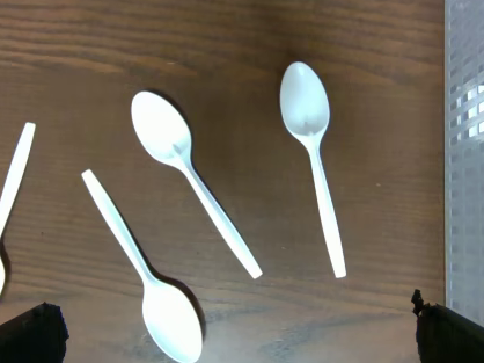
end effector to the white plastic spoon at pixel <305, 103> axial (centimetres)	22
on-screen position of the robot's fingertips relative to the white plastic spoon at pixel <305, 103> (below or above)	below
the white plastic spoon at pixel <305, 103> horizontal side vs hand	right
